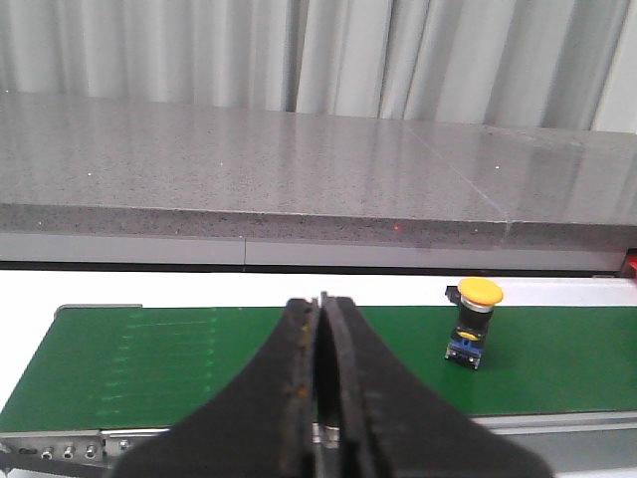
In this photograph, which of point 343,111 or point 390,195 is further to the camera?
point 343,111

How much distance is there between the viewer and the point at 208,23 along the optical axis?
112.4 centimetres

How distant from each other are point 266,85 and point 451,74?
47.3cm

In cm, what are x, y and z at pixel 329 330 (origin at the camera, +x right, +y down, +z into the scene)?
(0.2, 2.4, 10.3)

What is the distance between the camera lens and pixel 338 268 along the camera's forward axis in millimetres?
714

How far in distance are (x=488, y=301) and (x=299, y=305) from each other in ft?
1.146

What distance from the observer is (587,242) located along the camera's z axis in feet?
2.399

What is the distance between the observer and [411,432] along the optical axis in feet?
0.208

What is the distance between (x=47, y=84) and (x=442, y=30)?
0.951 metres

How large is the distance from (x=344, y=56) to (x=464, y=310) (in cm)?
87.9

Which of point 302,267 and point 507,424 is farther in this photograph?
point 302,267

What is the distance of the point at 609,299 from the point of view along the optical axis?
707 millimetres

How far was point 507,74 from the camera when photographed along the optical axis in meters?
1.276

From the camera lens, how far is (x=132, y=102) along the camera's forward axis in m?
1.170

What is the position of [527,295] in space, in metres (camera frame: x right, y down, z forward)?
(0.295, 0.111, 0.699)

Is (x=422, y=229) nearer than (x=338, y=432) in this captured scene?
No

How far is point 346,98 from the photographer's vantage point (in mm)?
1223

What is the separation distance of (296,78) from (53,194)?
0.714m

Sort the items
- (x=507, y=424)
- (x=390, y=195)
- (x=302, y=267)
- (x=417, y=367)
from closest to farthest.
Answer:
(x=507, y=424)
(x=417, y=367)
(x=302, y=267)
(x=390, y=195)

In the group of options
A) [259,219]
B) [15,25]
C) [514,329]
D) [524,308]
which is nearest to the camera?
[514,329]

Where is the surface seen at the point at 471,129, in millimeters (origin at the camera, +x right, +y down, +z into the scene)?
(381, -218, 1227)

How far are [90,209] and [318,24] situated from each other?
74.3 cm

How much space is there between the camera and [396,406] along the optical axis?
70 mm
